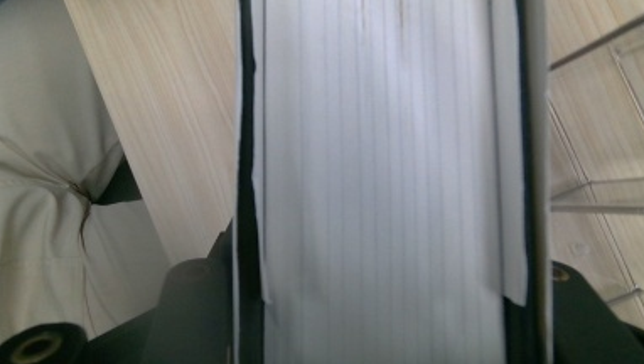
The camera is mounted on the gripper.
Query: Depth reading at the rack at (617, 113)?
Options: 26 cm | 13 cm
Result: 26 cm
Query: Depth reading at the surface at (334, 199)?
Options: 6 cm | 4 cm
Result: 6 cm
Query: Depth reading at the surface at (159, 29)?
Options: 28 cm | 17 cm
Result: 28 cm
Query: Depth reading at the surface at (440, 150)?
Options: 6 cm | 3 cm
Result: 6 cm
